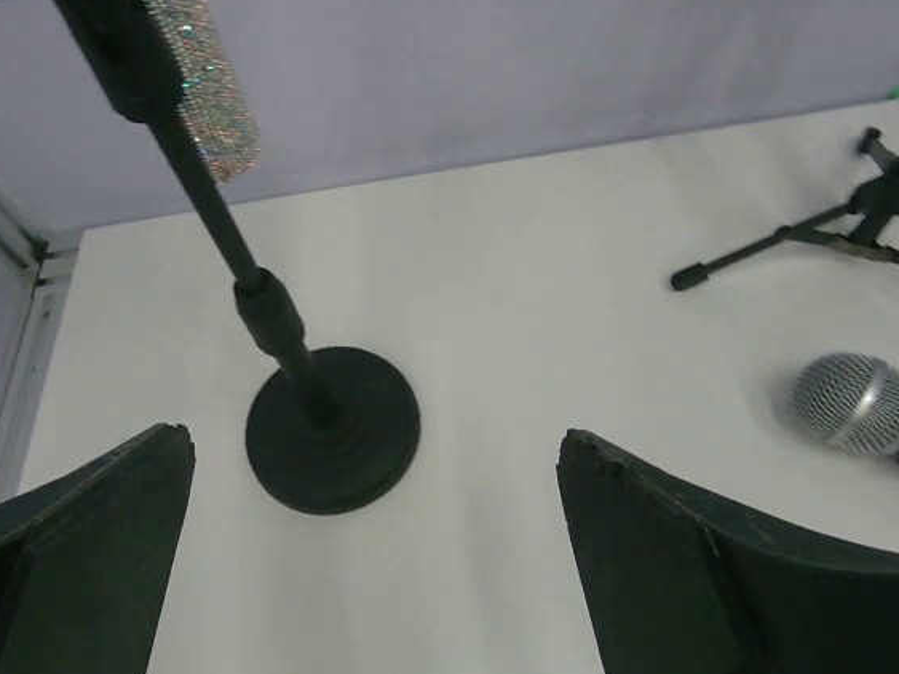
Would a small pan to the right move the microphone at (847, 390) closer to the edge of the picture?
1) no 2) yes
1) no
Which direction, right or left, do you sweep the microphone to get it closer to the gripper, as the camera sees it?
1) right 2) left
2) left
